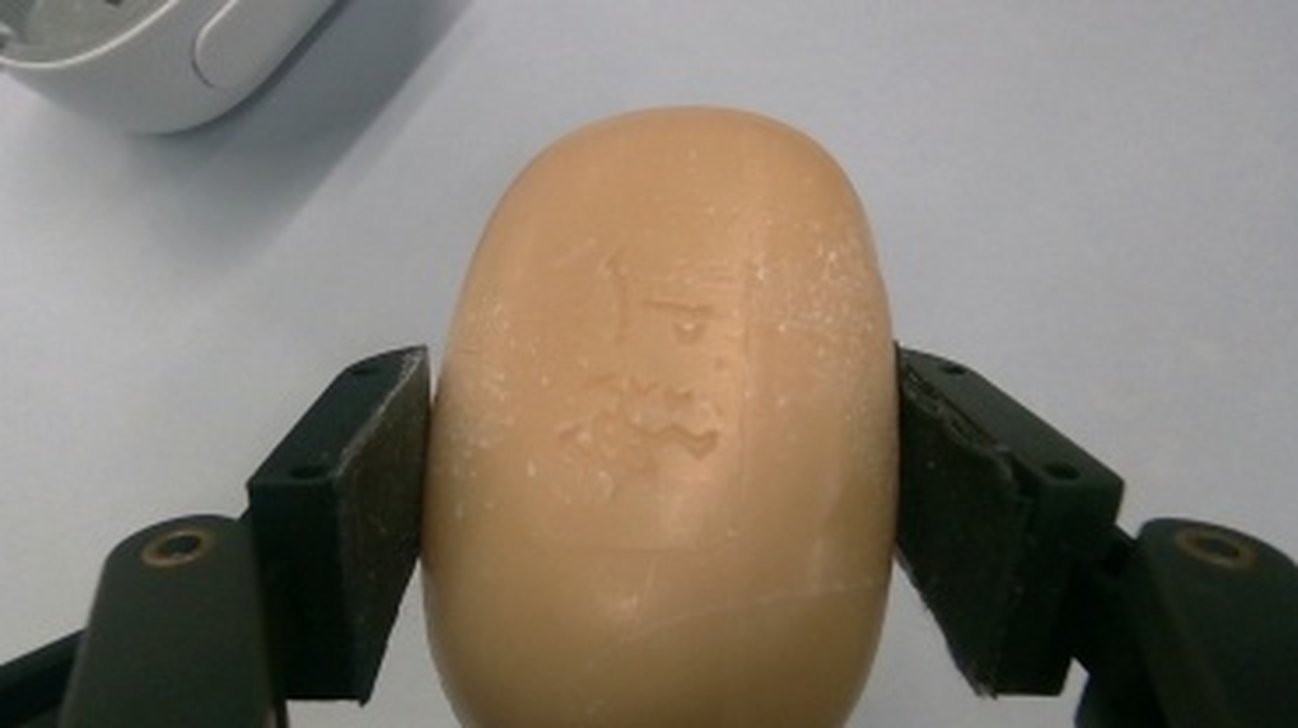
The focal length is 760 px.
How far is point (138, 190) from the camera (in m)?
0.214
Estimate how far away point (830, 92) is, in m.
0.211
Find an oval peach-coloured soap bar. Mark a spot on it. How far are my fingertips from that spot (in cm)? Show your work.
Where the fingertips would meet: pixel (635, 387), depth ≈ 10.8 cm
Oval peach-coloured soap bar: pixel (659, 467), depth ≈ 8.1 cm
Forward = object depth - fingertip depth = 8.1 - 10.8 = -2.7 cm
Right of the fingertips ≈ 0.1 cm
Down from the fingertips ≈ 1.0 cm
Total distance = √(forward² + right² + down²) = √((-2.7)² + 0.1² + 1.0²) = 2.9 cm
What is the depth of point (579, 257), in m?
0.092
